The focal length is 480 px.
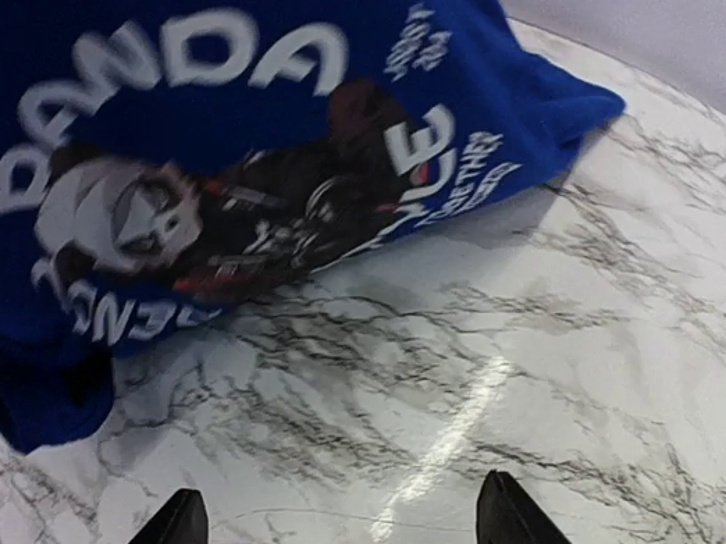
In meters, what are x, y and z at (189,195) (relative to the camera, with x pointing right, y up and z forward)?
(-0.067, 0.030, 0.178)

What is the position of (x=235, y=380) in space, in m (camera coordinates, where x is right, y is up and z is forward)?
(-0.080, -0.069, 0.291)

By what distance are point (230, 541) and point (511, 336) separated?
210 mm

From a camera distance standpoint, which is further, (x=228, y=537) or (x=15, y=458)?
(x=15, y=458)

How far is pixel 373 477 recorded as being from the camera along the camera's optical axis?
10.05 inches

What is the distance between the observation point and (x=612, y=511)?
229 mm

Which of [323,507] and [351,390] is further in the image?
[351,390]

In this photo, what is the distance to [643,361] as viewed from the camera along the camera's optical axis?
0.271 meters

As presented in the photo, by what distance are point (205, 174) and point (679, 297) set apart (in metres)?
0.310

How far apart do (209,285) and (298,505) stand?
0.135 metres

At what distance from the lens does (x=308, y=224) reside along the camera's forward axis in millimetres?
223

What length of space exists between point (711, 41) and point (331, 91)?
1.342ft

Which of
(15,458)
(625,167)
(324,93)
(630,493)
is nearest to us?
(324,93)

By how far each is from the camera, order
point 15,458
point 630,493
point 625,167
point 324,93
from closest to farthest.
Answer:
1. point 324,93
2. point 630,493
3. point 15,458
4. point 625,167

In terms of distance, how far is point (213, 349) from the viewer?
0.993 feet

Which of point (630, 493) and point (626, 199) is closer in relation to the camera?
point (630, 493)

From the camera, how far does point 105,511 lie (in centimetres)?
25.2

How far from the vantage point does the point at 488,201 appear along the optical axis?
0.947 feet

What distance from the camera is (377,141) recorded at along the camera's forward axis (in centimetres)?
20.4

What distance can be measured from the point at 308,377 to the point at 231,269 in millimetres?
97

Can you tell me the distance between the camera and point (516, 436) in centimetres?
25.9

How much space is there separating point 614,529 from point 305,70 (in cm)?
28.4

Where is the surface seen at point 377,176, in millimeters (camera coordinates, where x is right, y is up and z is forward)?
(7, 44, 219)
